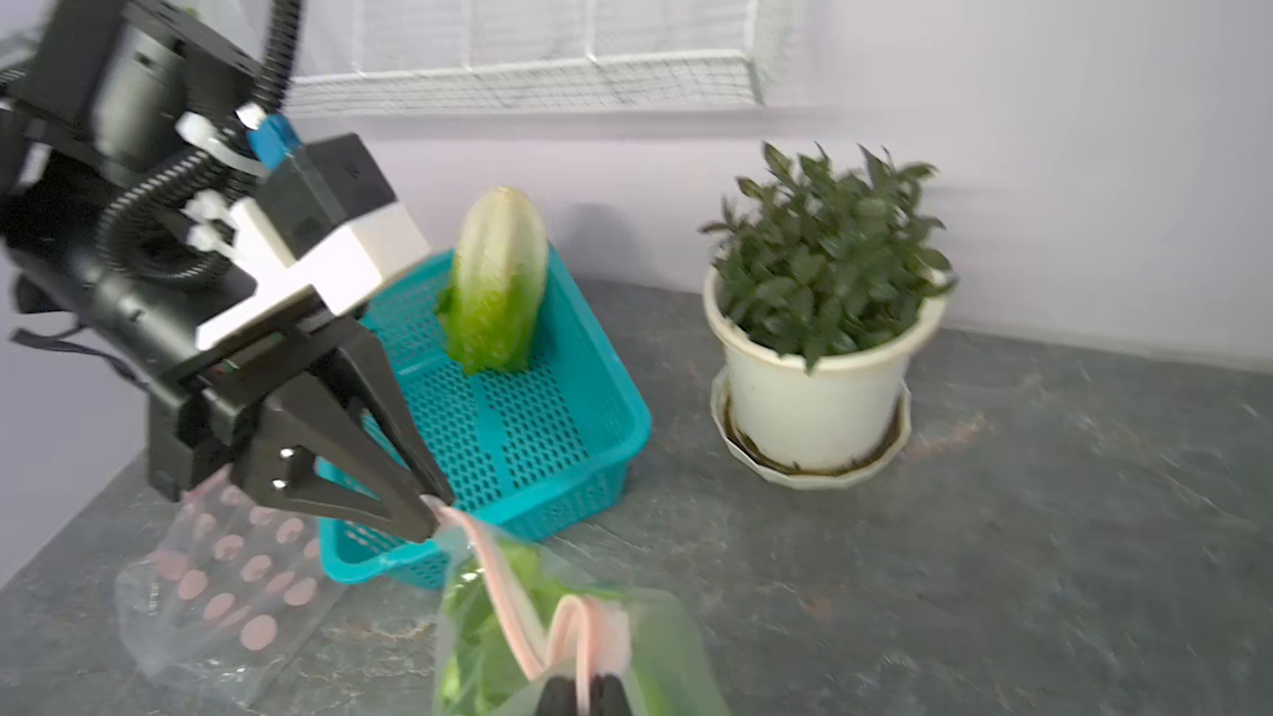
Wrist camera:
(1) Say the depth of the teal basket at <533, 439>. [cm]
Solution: 58.4
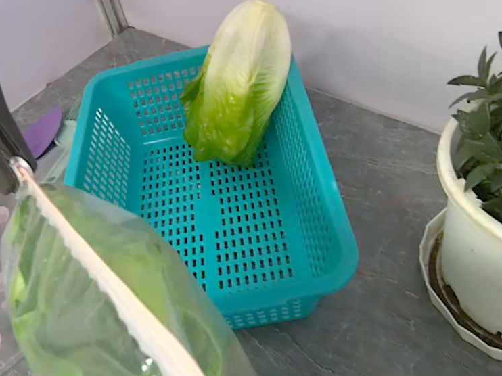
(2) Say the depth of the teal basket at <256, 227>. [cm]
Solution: 51.7
